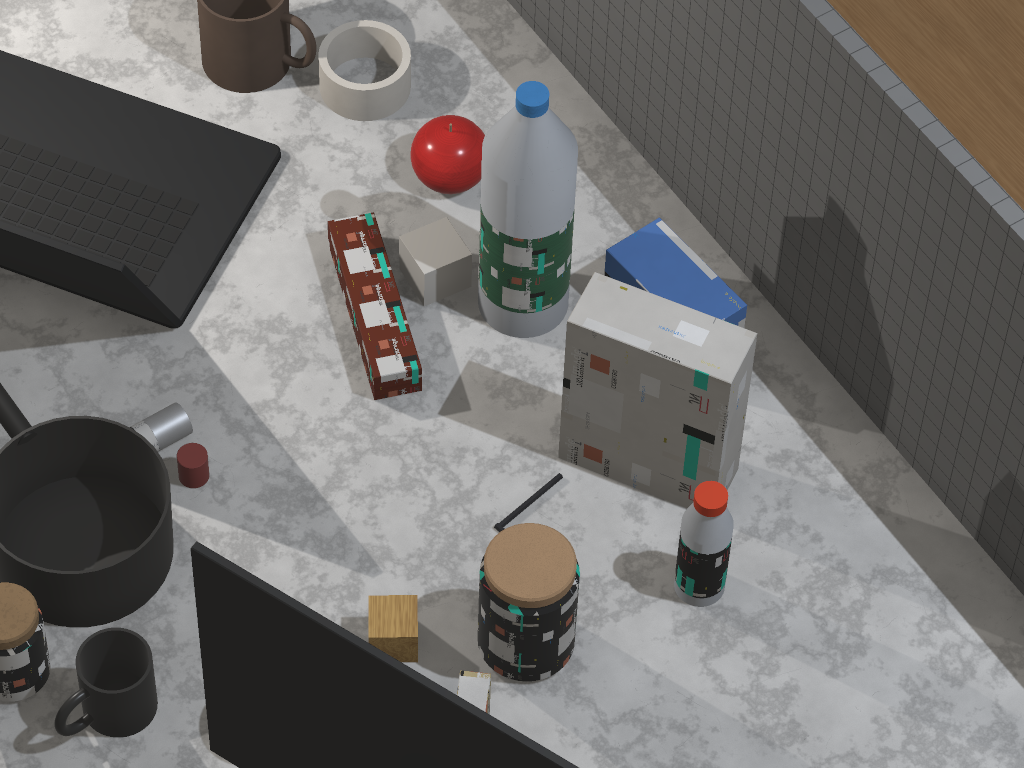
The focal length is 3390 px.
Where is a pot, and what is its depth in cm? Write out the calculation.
Location: (82, 516)
Edge pixels: (86, 626), (87, 416)
Span in the image = √((87 - 86)² + (626 - 416)²) = 210 px
True span ≈ 19.2 cm
Depth = focal length × true span / span in the image = 3390 × 19.2 / 210 = 309.9 cm
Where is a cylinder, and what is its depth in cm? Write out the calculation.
Location: (193, 465)
Edge pixels: (193, 443), (193, 487)
Span in the image = 487 - 443 = 44 px
True span ≈ 4.1 cm
Depth = focal length × true span / span in the image = 3390 × 4.1 / 44 = 315.9 cm
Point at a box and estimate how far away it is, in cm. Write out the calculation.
Location: (374, 306)
Edge pixels: (349, 313), (400, 298)
Span in the image = √((400 - 349)² + (313 - 298)²) = 53 px
True span ≈ 5.1 cm
Depth = focal length × true span / span in the image = 3390 × 5.1 / 53 = 326.2 cm
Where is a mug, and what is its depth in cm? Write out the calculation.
Location: (249, 43)
Edge pixels: (201, 46), (315, 46)
Span in the image = 315 - 201 = 114 px
True span ≈ 11.7 cm
Depth = focal length × true span / span in the image = 3390 × 11.7 / 114 = 347.9 cm
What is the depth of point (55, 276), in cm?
322.0
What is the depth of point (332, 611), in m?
3.08
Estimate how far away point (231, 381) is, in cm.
322.2
